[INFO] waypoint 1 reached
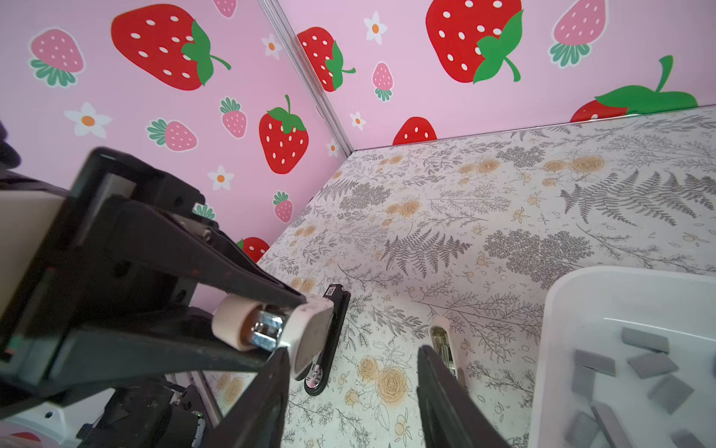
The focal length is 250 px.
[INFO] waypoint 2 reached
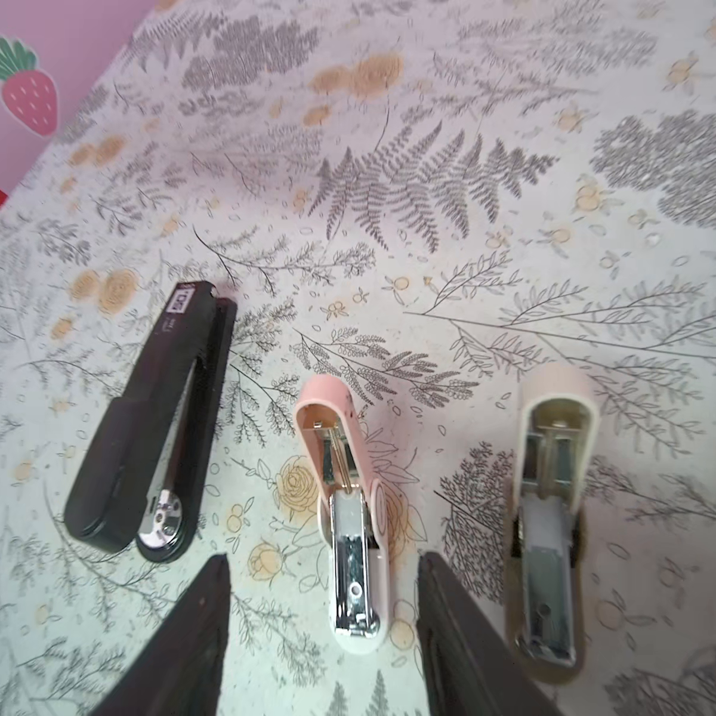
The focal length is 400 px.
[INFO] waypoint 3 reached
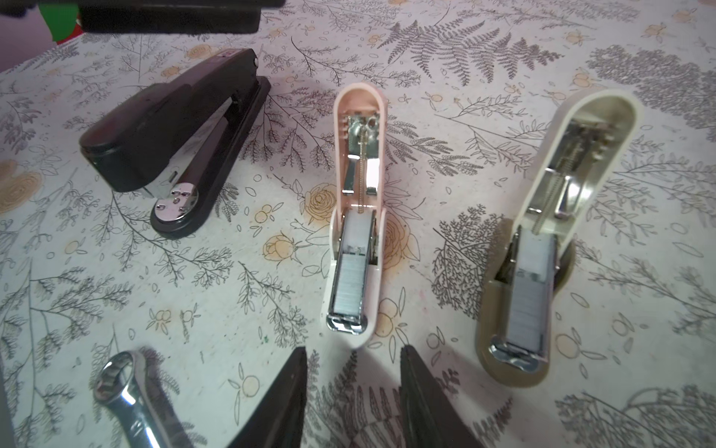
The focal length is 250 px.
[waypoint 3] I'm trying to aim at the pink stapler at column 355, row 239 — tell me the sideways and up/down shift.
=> right by 0.2 cm, then up by 2.2 cm
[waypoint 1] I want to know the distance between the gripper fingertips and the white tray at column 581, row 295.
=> 27.1 cm
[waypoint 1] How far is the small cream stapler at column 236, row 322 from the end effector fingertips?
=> 5.1 cm
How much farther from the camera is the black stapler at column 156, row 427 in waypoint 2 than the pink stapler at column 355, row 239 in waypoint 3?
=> 8.2 cm
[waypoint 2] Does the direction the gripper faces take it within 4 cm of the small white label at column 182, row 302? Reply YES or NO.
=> NO
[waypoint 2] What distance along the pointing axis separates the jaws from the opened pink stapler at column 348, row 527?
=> 6.5 cm
